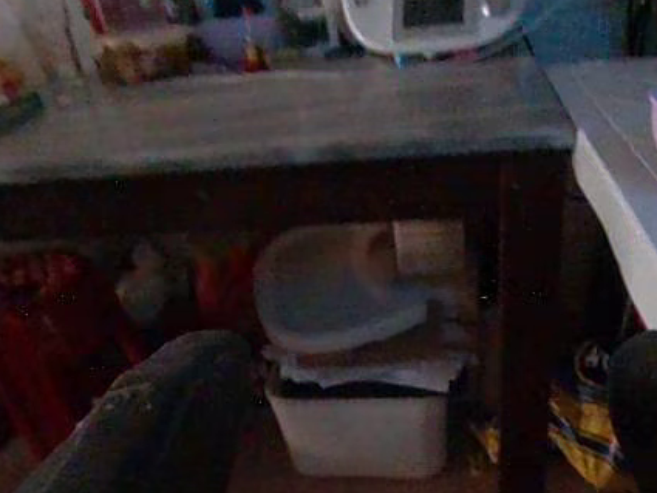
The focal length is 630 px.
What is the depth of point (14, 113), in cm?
80.1
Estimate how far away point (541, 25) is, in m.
0.994
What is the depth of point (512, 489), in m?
0.845
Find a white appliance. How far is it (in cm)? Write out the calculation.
Pixel: (408, 5)
Edges: (343, 6), (524, 6)
Apparent size = 524 - 343 = 181 px
Real size ~ 24.5 cm
Depth = focal length * real size / apparent size = 630 * 24.5 / 181 = 85.3 cm
